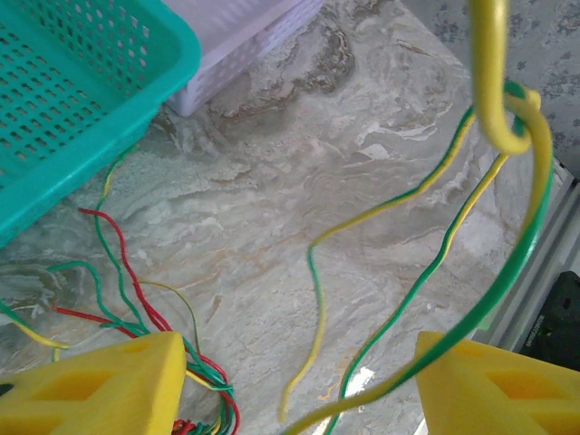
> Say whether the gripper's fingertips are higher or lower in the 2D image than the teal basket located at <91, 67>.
Lower.
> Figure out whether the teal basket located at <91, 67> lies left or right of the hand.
Left.
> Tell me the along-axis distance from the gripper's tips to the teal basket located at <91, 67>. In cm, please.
25.9 cm.
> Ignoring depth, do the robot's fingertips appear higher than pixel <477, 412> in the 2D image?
Yes.
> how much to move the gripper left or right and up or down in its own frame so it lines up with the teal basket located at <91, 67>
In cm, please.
Left: 17.9 cm, up: 5.8 cm.
